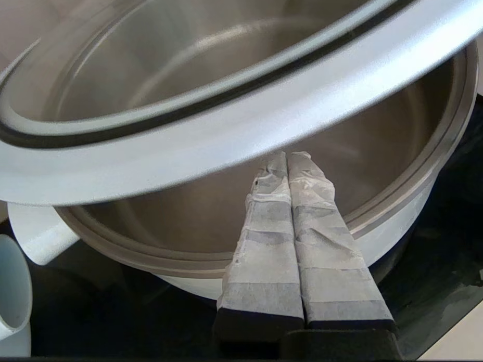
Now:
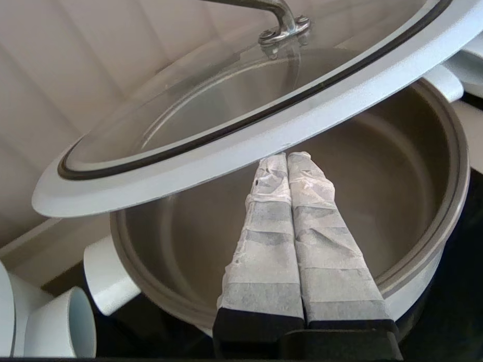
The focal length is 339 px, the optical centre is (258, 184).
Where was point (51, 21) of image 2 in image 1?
out of view
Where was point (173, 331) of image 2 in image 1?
[129, 281]
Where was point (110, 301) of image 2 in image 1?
[44, 249]
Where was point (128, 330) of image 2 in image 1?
[78, 282]
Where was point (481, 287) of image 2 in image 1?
[474, 217]
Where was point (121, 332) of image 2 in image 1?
[69, 285]
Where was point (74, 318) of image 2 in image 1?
[0, 270]
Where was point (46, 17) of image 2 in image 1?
out of view
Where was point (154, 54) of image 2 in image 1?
out of view
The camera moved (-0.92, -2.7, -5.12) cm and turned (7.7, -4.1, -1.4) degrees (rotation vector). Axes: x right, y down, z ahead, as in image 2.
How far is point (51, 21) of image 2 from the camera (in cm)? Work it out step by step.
Same point in image 1: out of view, so can't triangulate
Depth by eye ≈ 38.1 cm
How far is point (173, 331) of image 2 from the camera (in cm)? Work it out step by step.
Same point in image 1: (129, 281)
Lens distortion: small
Without the rotation = (129, 281) rotated by (-7.7, 4.1, 1.4) degrees = (148, 326)
Parallax in x = 148 - 173 = -25 px
Pixels from centre = 148 - 258 = -110 px
Depth = (focal length × move right - pixels from centre × move ahead) / parallax = (339 × (-0.92) - (-110) × (-5.12)) / (-25) = (-311.88 - 563.2) / (-25) = -875.08 / (-25) = 35.0 cm
